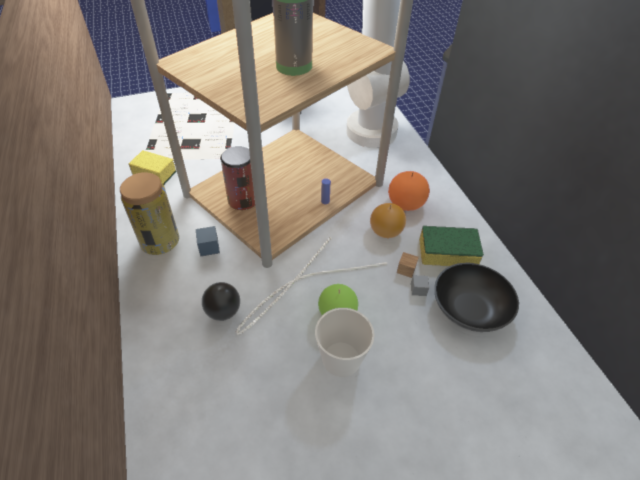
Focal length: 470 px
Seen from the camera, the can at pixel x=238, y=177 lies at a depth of 0.90 meters.
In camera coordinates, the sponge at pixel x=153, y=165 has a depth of 1.02 meters.
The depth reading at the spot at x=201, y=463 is 0.65 meters.
